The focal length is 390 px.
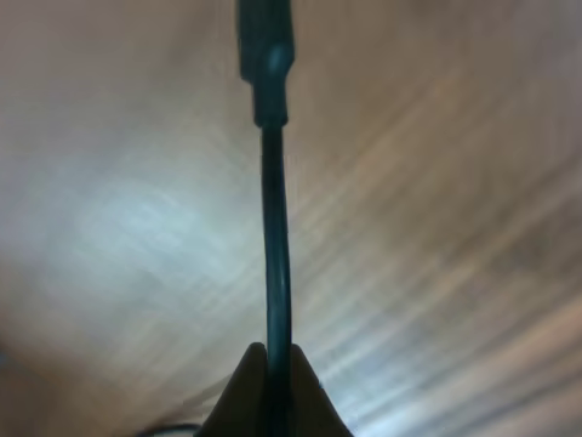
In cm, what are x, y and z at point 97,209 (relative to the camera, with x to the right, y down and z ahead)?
(-8.5, -0.4, 17.0)

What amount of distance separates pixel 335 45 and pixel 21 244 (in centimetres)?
17.8

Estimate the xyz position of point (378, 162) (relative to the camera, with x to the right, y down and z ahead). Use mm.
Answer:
(28, -18, 129)

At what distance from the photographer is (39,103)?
0.163 meters

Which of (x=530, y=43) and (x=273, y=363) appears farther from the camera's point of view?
(x=530, y=43)

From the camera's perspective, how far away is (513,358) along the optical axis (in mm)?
134

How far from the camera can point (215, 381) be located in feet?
0.585

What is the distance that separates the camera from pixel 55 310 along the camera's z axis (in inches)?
7.78

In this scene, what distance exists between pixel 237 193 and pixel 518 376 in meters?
0.117

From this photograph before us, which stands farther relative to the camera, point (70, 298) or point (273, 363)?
point (70, 298)

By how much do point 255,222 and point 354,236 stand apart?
0.122ft

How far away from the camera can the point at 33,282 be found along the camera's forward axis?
0.197 meters

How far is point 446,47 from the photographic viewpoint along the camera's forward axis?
4.48 inches

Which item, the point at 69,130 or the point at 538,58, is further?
the point at 69,130

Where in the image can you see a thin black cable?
[274,219]

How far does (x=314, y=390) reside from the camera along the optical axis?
0.225 feet

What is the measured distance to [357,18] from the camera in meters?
0.118
